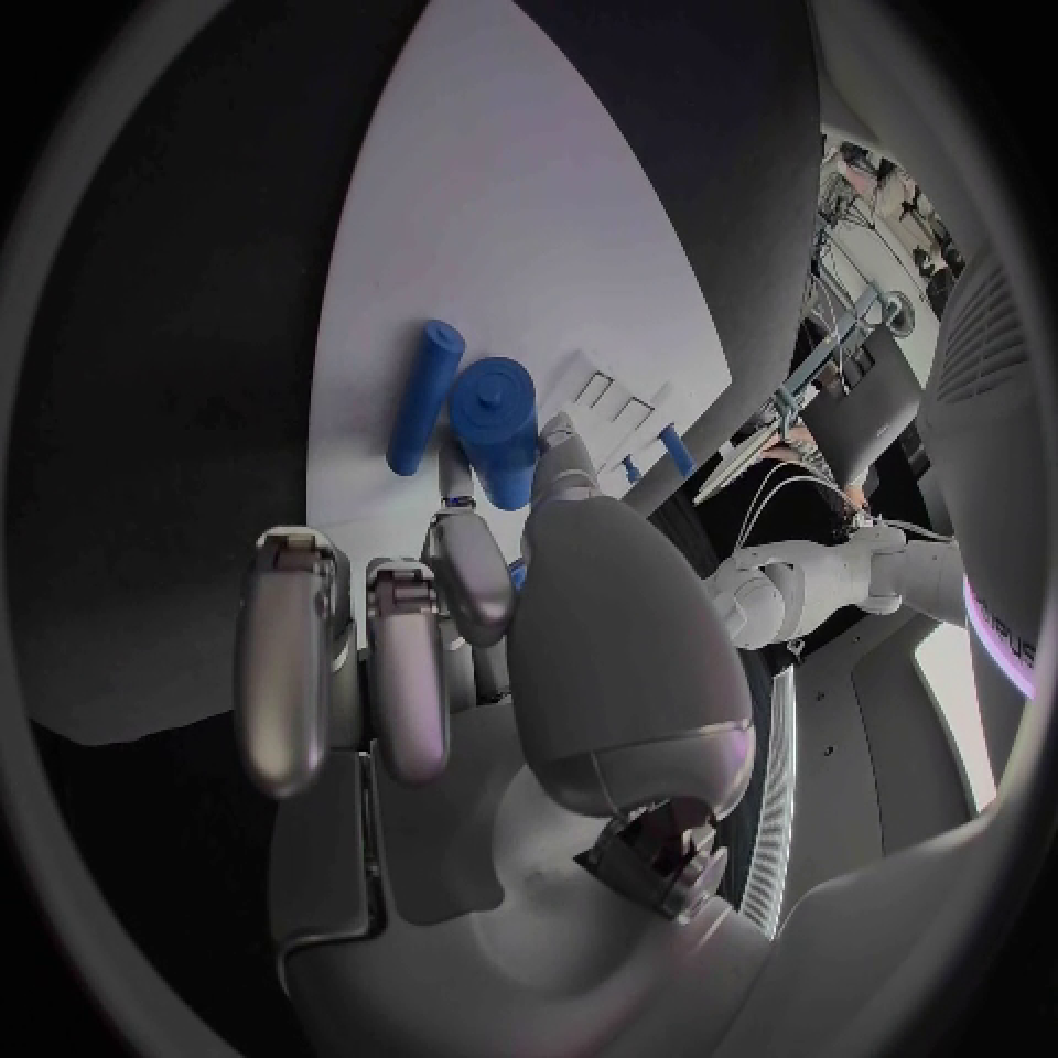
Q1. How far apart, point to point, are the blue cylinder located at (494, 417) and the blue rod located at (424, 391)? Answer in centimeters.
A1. 2.6

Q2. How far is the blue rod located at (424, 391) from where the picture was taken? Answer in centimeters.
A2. 8.7

